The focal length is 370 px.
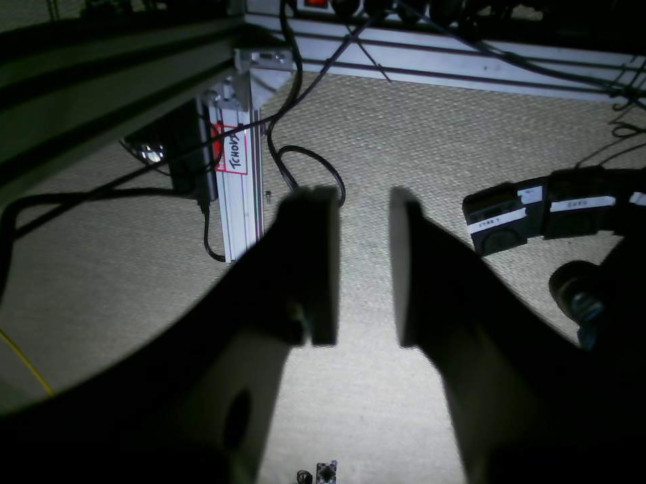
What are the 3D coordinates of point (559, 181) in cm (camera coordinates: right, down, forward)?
(39.8, -10.3, 58.0)

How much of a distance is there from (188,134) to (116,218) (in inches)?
12.30

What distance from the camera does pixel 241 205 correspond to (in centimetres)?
65.4

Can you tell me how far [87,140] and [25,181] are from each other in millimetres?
51

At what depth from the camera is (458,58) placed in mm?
471

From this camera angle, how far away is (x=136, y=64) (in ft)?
0.934

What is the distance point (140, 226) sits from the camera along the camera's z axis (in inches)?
31.46

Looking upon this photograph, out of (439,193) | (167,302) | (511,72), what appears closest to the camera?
(511,72)

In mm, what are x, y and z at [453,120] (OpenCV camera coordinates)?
(210, -196, 575)

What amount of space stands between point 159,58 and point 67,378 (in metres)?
1.159

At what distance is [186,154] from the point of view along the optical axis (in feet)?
1.988

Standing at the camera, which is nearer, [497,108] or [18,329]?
[497,108]

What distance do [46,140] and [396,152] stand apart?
490 mm

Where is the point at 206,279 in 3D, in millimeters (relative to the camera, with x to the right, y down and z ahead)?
(-255, 83, 859)

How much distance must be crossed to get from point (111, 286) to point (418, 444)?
3.277 ft

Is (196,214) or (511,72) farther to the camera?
(196,214)

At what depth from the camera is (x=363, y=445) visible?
1192 millimetres

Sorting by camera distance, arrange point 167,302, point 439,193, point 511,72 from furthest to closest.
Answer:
point 167,302
point 439,193
point 511,72

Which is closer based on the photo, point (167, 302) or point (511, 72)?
point (511, 72)

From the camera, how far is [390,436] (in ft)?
3.763

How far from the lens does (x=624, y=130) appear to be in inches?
21.27

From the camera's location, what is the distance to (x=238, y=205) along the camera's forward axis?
654mm

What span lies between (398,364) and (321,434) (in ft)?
1.379
